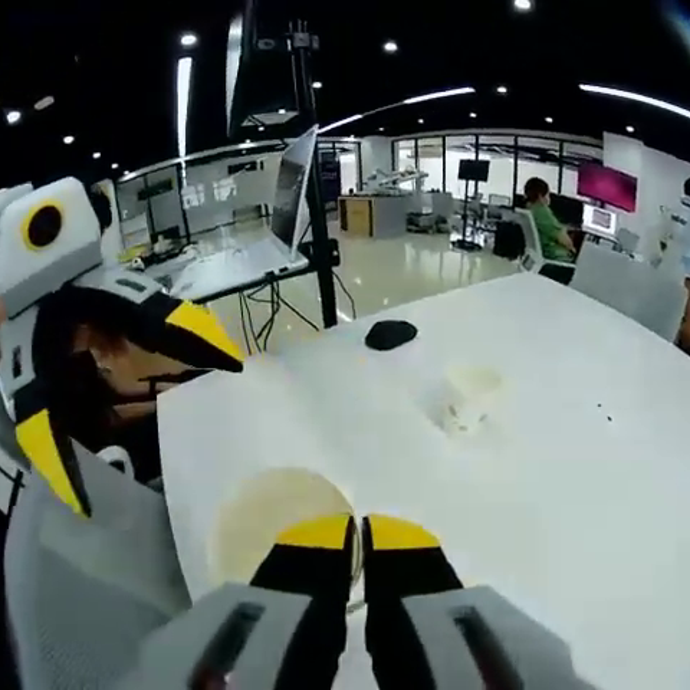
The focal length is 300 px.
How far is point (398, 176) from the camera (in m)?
4.32
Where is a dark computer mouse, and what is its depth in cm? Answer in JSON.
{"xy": [387, 334], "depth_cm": 54.6}
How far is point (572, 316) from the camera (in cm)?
64.4
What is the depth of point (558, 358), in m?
0.49
